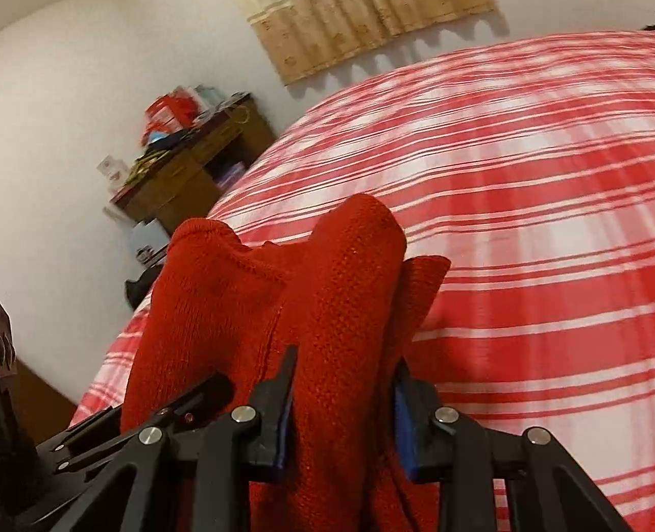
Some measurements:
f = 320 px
1. depth from camera for the spot at pixel column 167, row 120
Use cm.
183.0 centimetres
2. So how far away from us is the spot at pixel column 496, row 331 in this picture, in cm?
19.2 centimetres
3. What's the distance from my viewpoint to the spot at pixel column 559, row 271, in cm?
19.4 centimetres
4. Checking: how far is the spot at pixel column 113, row 275 from my camera right now, in cm?
164.6 centimetres
5. Less than 13 centimetres from the camera: is that where the spot at pixel column 315, row 441 is? Reply YES or NO.
YES
